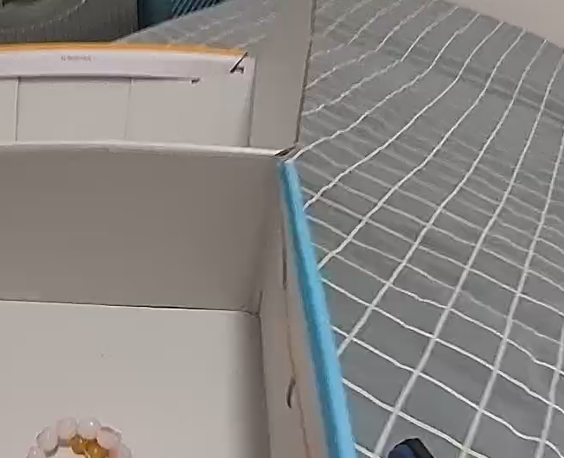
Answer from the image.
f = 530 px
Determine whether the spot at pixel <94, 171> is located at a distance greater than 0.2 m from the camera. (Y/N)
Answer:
Y
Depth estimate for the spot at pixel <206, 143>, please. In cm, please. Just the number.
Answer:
49.7
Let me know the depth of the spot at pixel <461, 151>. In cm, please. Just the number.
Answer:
63.8
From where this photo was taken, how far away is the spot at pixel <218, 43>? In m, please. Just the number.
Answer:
0.810
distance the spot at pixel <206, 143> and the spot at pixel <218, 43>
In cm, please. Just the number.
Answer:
38.0
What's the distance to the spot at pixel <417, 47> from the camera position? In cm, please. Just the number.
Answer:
90.3
